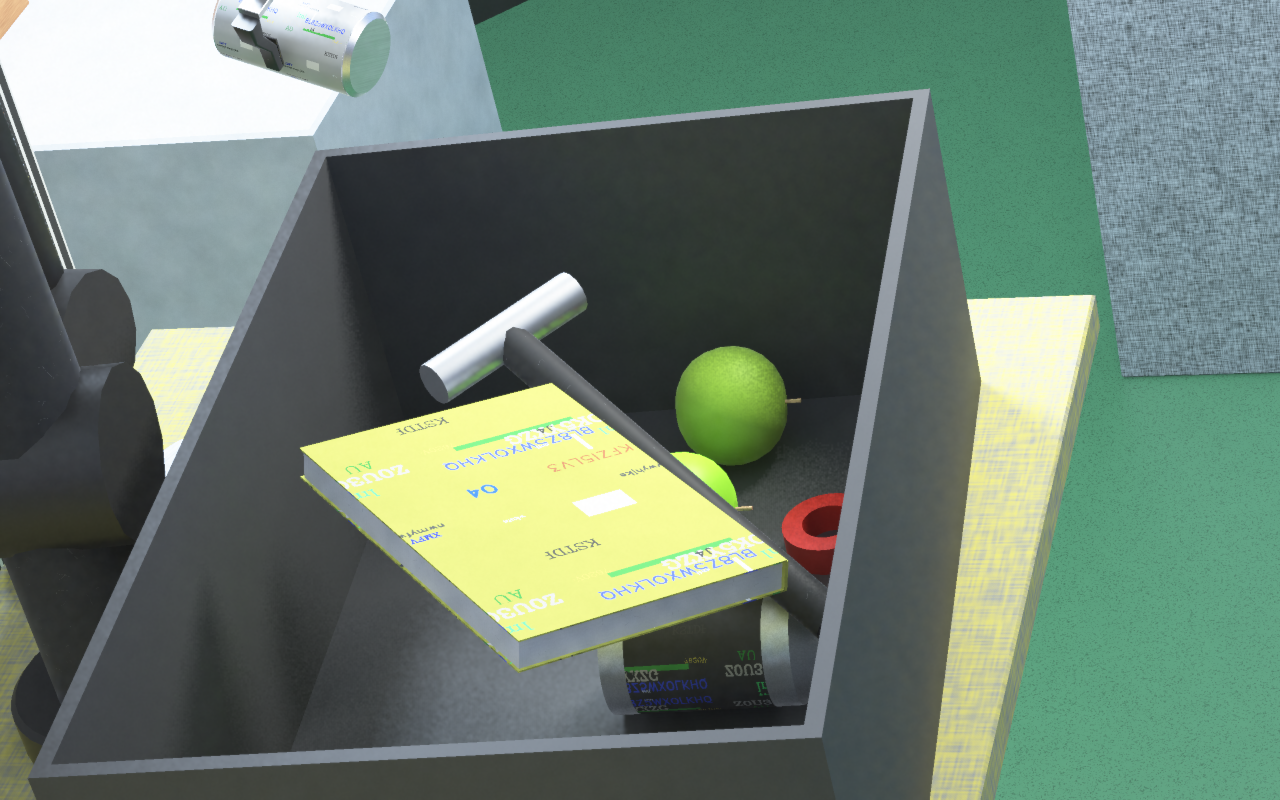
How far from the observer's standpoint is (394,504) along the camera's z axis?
174.9 cm

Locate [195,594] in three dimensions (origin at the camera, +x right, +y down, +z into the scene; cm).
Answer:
(-24.8, 10.8, 178.7)

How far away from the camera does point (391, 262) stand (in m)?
2.09

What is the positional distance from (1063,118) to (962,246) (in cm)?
29.9

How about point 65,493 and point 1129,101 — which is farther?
point 1129,101

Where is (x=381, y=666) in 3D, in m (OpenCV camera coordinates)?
(-0.158, 0.163, 1.961)

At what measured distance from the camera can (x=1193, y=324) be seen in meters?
3.46

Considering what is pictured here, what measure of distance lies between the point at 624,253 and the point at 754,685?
0.36 meters

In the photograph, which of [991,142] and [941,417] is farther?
[991,142]

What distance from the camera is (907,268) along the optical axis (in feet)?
6.01

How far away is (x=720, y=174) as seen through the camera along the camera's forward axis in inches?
79.32

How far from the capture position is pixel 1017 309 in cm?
214.7

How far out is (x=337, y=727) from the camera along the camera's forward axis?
6.302 ft

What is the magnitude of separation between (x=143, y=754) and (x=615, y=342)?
0.52 metres

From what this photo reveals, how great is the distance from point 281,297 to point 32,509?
8.71 inches

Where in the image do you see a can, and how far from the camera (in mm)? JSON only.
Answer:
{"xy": [314, 42], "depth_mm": 2371}

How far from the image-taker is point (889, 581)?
5.558 feet

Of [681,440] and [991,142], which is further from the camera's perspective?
[991,142]
